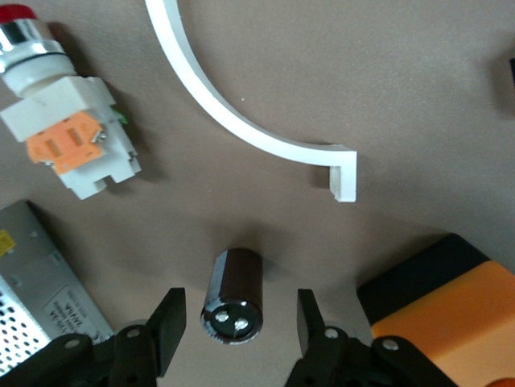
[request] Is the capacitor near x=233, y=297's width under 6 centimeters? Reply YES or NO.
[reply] YES.
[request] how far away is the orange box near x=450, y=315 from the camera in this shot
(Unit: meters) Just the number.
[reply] 0.147
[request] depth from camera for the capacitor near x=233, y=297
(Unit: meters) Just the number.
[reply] 0.145
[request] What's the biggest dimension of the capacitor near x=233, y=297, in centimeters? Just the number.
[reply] 5.1
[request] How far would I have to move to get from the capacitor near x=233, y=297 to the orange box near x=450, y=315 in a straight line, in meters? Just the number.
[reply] 0.104
